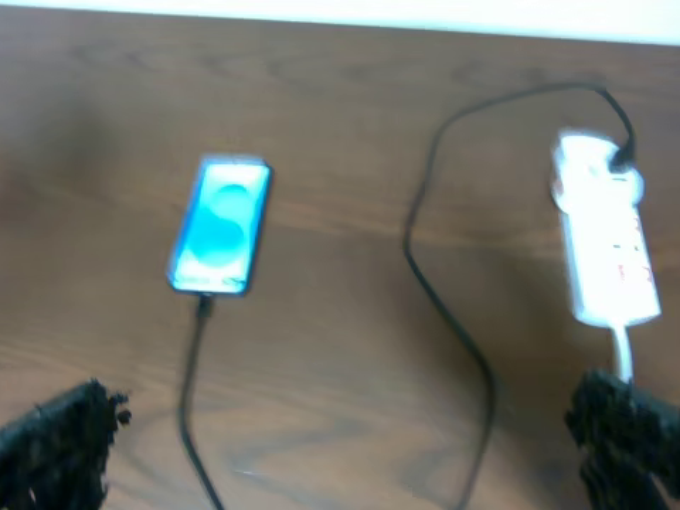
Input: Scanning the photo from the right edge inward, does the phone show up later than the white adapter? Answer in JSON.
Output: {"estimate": "yes"}
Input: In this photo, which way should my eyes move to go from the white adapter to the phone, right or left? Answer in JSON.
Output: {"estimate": "left"}
